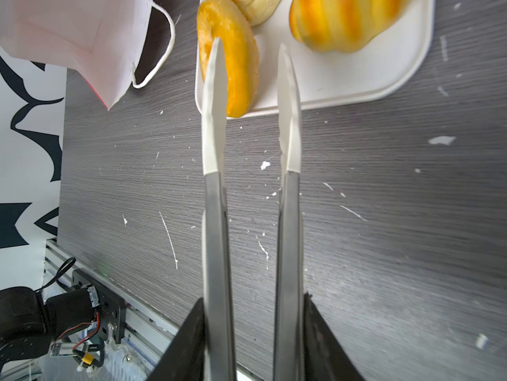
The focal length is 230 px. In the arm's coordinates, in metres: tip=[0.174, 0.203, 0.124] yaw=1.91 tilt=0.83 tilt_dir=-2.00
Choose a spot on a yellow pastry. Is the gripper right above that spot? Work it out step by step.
Yellow pastry: pixel (222, 22)
Going straight down, the gripper lands at: (340, 252)
Error right in the image ≈ -0.066 m
Error up in the image ≈ 0.171 m
Image right, in the arm's axes = (cos(yaw), sin(yaw)) = (cos(1.91), sin(1.91)) = (-0.333, 0.943)
Image up, in the arm's axes = (-sin(yaw), cos(yaw)) = (-0.943, -0.333)
Move = error right * image right + error up * image up = -0.066 * (-0.333, 0.943) + 0.171 * (-0.943, -0.333) = (-0.139, -0.119) m
Goal = tip + move = (0.174, 0.203) + (-0.139, -0.119) = (0.035, 0.084) m
Distance to move = sqrt((-0.139)^2 + (-0.119)^2) = 0.183 m
Lined up (within 0.02 m)? 0.183 >= 0.02, so no
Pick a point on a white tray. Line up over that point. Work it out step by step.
White tray: pixel (339, 78)
Going straight down, the gripper lands at: (340, 252)
Error right in the image ≈ 0.003 m
Error up in the image ≈ 0.132 m
Image right, in the arm's axes = (cos(yaw), sin(yaw)) = (cos(1.91), sin(1.91)) = (-0.333, 0.943)
Image up, in the arm's axes = (-sin(yaw), cos(yaw)) = (-0.943, -0.333)
Move = error right * image right + error up * image up = 0.003 * (-0.333, 0.943) + 0.132 * (-0.943, -0.333) = (-0.125, -0.041) m
Goal = tip + move = (0.174, 0.203) + (-0.125, -0.041) = (0.049, 0.162) m
Distance to move = sqrt((-0.125)^2 + (-0.041)^2) = 0.132 m
Already lined up (within 0.02 m)? 0.132 >= 0.02, so no
